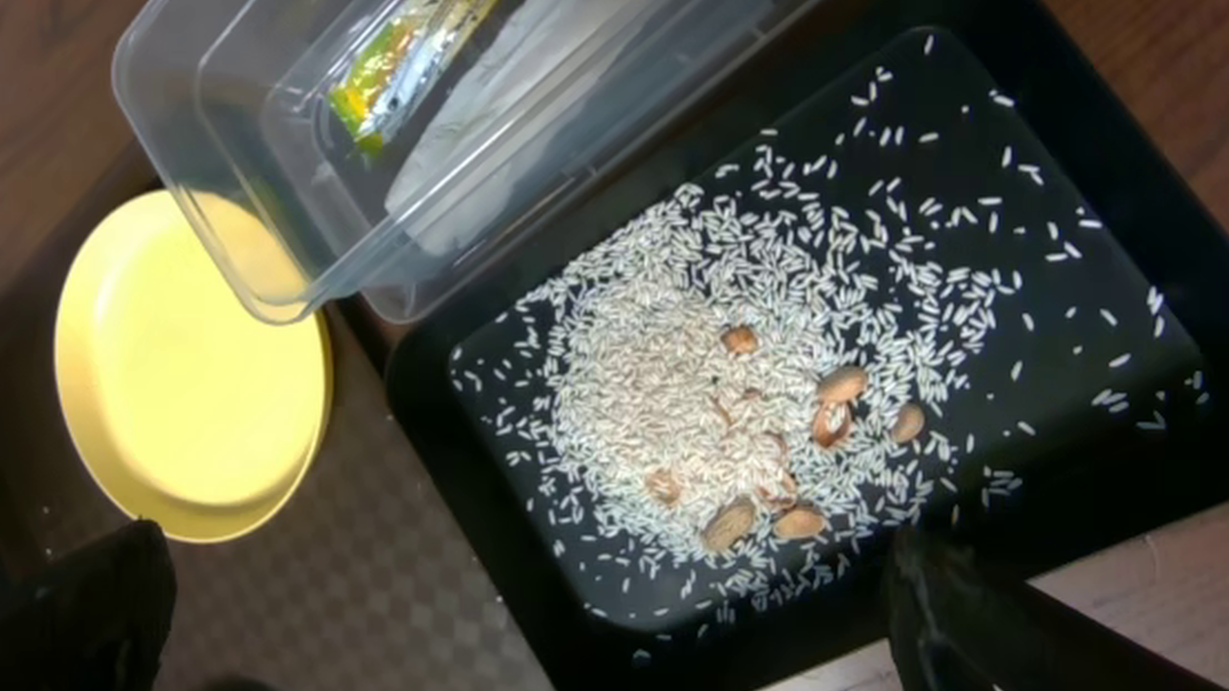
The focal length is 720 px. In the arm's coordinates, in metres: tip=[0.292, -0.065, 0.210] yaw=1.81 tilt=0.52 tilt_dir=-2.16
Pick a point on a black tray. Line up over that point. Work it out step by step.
Black tray: pixel (1114, 483)
Where the gripper would land: (708, 382)
Error right in the image: about 0.137 m
Error up in the image: about -0.027 m
Image right, in the arm's axes = (cos(yaw), sin(yaw)) = (cos(1.81), sin(1.81)) = (-0.237, 0.972)
Image up, in the arm's axes = (-sin(yaw), cos(yaw)) = (-0.972, -0.237)
Move = error right * image right + error up * image up = 0.137 * (-0.237, 0.972) + (-0.027) * (-0.972, -0.237) = (-0.006, 0.140) m
New position = tip + move = (0.292, -0.065) + (-0.006, 0.140) = (0.286, 0.075) m
Distance to move = sqrt((-0.006)^2 + 0.140^2) = 0.140 m
Lined up to begin with (within 0.02 m)? 0.140 >= 0.02, so no
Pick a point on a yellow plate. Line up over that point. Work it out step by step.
Yellow plate: pixel (196, 385)
Where the gripper would land: (708, 382)
Error right in the image: about -0.273 m
Error up in the image: about -0.018 m
Image right, in the arm's axes = (cos(yaw), sin(yaw)) = (cos(1.81), sin(1.81)) = (-0.237, 0.972)
Image up, in the arm's axes = (-sin(yaw), cos(yaw)) = (-0.972, -0.237)
Move = error right * image right + error up * image up = -0.273 * (-0.237, 0.972) + (-0.018) * (-0.972, -0.237) = (0.082, -0.261) m
New position = tip + move = (0.292, -0.065) + (0.082, -0.261) = (0.374, -0.326) m
Distance to move = sqrt(0.082^2 + (-0.261)^2) = 0.274 m
Lined up to begin with (within 0.02 m)? 0.274 >= 0.02, so no
